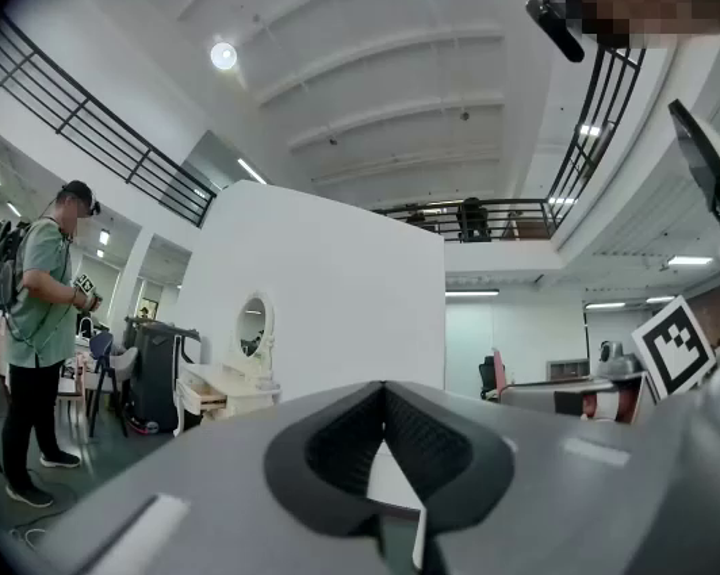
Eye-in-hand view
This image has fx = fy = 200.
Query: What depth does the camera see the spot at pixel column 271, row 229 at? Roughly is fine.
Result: 228 centimeters
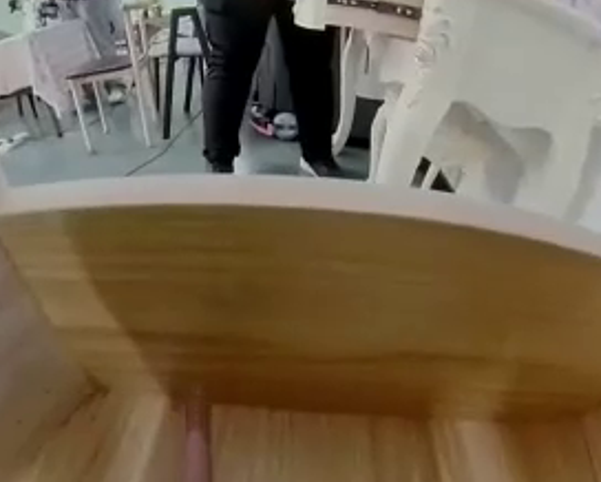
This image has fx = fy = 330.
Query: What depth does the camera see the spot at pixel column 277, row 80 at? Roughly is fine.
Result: 168 centimeters
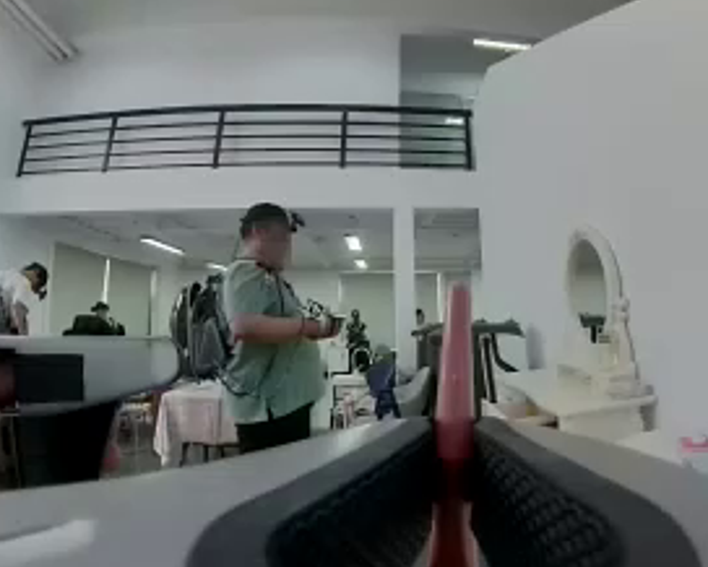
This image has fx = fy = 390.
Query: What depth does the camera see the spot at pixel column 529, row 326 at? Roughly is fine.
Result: 274 centimeters
